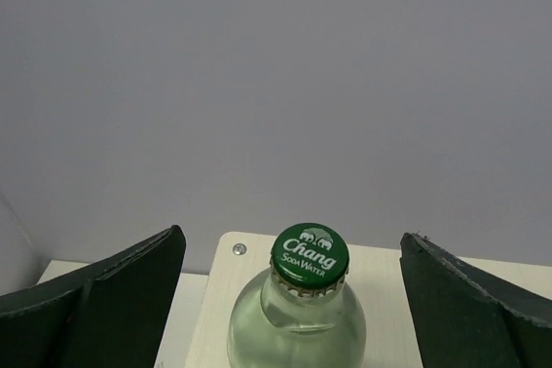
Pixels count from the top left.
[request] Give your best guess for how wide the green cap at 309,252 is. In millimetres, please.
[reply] 26 millimetres
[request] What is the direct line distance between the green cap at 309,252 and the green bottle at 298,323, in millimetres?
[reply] 31 millimetres
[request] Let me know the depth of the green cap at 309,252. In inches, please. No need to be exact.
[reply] 5 inches
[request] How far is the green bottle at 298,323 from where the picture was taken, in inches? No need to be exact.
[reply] 6 inches
